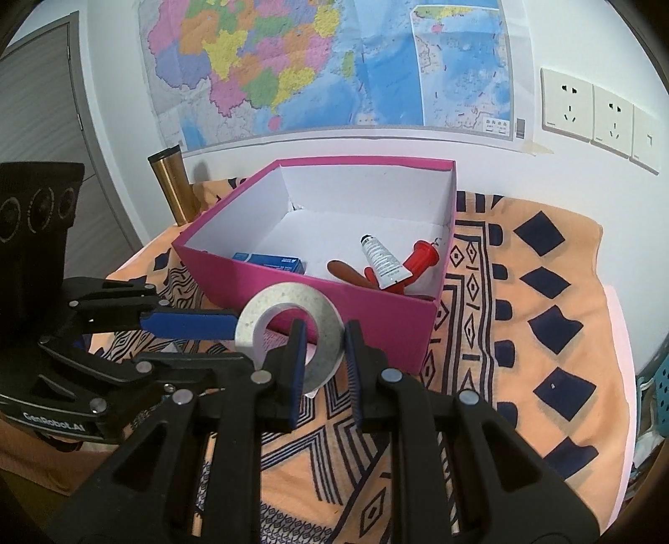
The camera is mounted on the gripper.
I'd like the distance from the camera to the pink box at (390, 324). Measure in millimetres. around 172 mm
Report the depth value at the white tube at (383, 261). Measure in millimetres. around 289 mm
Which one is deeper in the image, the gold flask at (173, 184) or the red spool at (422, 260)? the gold flask
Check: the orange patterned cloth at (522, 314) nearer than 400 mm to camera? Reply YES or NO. YES
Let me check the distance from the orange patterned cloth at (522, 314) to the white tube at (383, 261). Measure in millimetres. around 178 mm
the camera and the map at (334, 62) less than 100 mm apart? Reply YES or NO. NO
